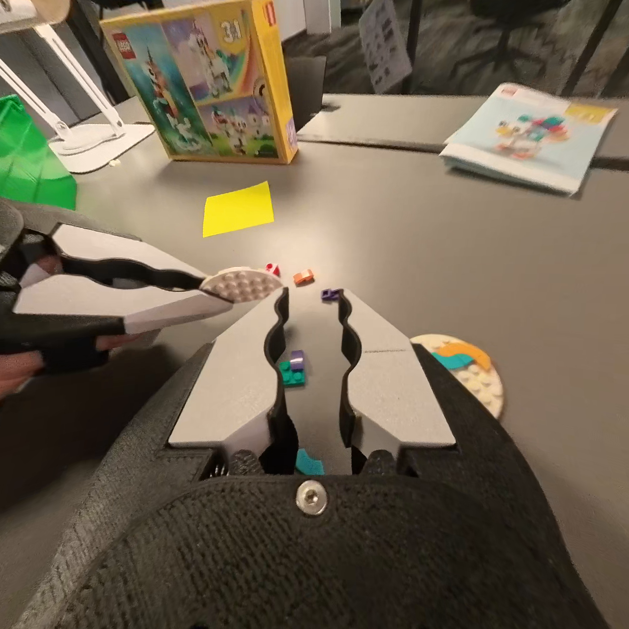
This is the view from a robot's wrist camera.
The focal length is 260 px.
[request] What's the depth of point column 114, row 160 in this frame?
[reply] 42 centimetres.
[request] From the camera's point of view, which is nearer: point column 321, row 471 or point column 223, row 148?
[reply] Point column 321, row 471.
[request] From the camera, how far is point column 361, row 78?
[reply] 255 centimetres.
[request] Camera-to-point column 595, row 236 range?
[reply] 21 centimetres.
[request] I'd like the distance from the camera to point column 240, row 292.
[reply] 18 centimetres.
[request] For this image, determine the depth of point column 57, row 29.
[reply] 166 centimetres.
[request] What distance separates point column 57, row 29 from point column 321, row 471?
[reply] 291 centimetres.
[request] how far point column 240, row 292 from point column 114, row 160
[reply] 43 centimetres.
